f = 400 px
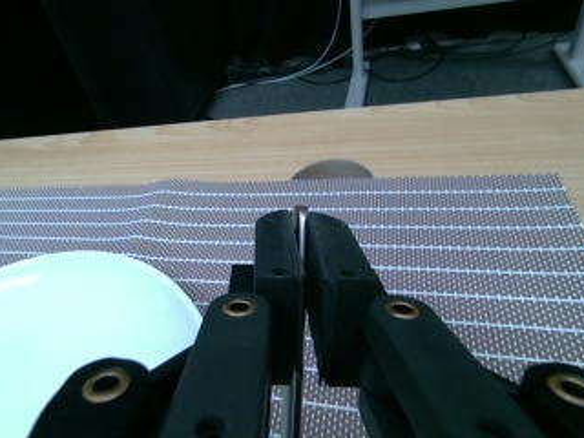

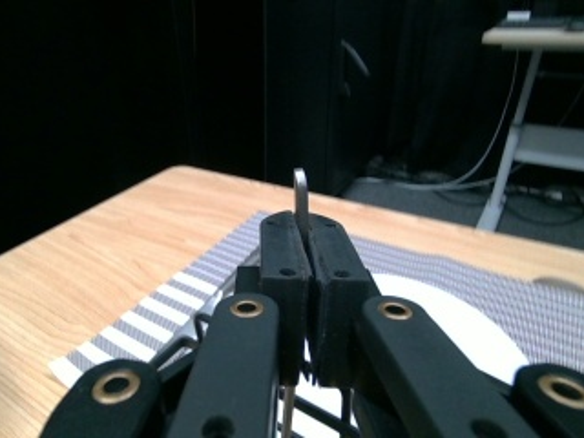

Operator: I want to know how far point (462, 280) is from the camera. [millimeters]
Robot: The depth is 393 mm.
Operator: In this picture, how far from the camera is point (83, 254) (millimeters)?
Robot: Around 442 mm.
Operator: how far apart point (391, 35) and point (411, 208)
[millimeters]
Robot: Around 801 mm, point to point.
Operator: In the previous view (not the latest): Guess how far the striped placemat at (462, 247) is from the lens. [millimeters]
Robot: 183 mm or so.
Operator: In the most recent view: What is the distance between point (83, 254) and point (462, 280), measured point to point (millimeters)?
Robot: They're about 409 mm apart.
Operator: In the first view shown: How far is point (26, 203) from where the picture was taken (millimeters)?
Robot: About 274 mm.
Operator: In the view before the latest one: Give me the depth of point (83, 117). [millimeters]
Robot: Roughly 1254 mm.
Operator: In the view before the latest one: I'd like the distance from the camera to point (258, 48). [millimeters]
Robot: 1866 mm.
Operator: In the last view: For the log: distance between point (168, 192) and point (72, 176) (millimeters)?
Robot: approx 883 mm
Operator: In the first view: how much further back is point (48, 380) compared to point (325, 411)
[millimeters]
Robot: Around 25 mm, I think.
